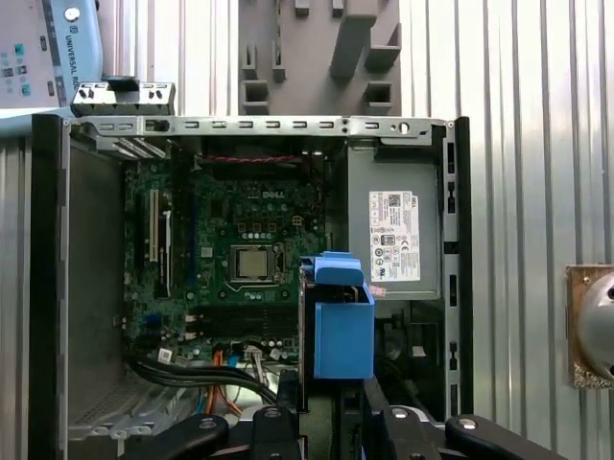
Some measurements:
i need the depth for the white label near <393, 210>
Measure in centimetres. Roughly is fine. The camera is 33 centimetres from the white label near <393, 210>.
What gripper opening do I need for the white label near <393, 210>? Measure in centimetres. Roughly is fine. Approximately 4 centimetres.
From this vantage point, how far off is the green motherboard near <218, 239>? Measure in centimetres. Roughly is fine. Estimated at 46 centimetres.
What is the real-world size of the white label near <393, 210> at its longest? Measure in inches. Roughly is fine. Best guess, 3 inches.
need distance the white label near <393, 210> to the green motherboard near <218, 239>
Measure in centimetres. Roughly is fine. About 23 centimetres apart.
